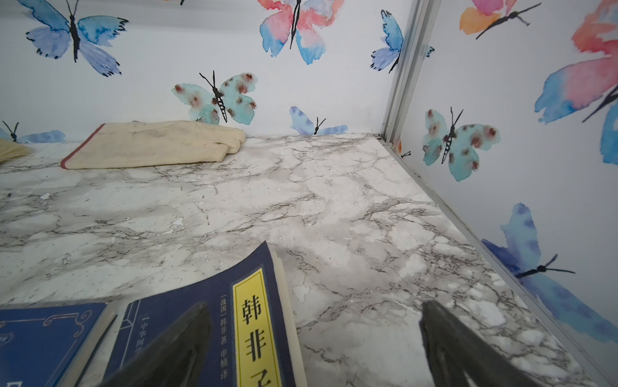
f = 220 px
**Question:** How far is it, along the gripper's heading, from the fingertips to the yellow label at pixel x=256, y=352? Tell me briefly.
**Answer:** I'd say 1.8 centimetres.

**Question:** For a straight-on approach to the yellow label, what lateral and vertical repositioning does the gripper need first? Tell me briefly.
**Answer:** Roughly 3.5 centimetres left and 5.9 centimetres down.

